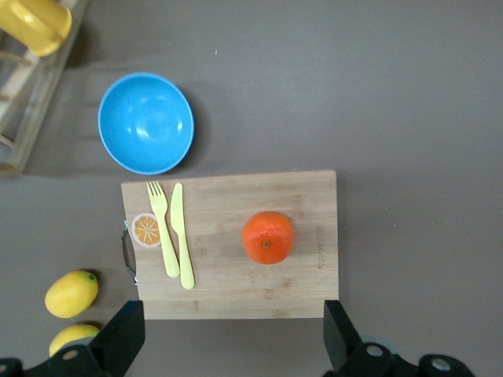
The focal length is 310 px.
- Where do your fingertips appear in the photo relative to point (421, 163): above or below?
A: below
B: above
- A
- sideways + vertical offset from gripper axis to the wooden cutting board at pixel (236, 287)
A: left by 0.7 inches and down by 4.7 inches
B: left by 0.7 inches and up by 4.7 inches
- A
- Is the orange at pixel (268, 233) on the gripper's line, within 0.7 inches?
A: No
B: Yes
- A
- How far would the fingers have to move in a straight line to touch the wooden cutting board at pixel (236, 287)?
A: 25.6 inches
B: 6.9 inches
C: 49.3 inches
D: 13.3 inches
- D
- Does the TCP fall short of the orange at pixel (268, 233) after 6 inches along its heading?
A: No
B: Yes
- B
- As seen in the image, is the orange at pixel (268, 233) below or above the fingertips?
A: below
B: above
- B
